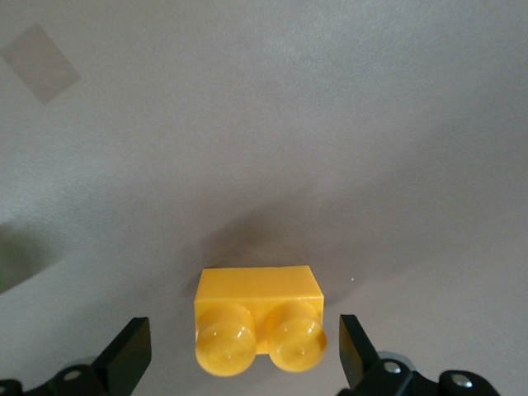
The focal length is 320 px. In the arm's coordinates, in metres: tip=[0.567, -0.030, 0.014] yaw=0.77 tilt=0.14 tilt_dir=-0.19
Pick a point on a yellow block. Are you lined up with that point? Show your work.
Yellow block: pixel (265, 309)
Where the gripper would land: (246, 322)
Error right in the image ~ 0.009 m
Error up in the image ~ 0.012 m
Image right, in the arm's axes = (cos(yaw), sin(yaw)) = (cos(0.77), sin(0.77)) = (0.718, 0.696)
Image up, in the arm's axes = (-sin(yaw), cos(yaw)) = (-0.696, 0.718)
Move = error right * image right + error up * image up = 0.009 * (0.718, 0.696) + 0.012 * (-0.696, 0.718) = (-0.002, 0.015) m
Goal = tip + move = (0.567, -0.030) + (-0.002, 0.015) = (0.565, -0.015) m
Length of the move = sqrt((-0.002)**2 + 0.015**2) = 0.015 m
Lined up (within 0.02 m)? 0.015 < 0.02, so yes
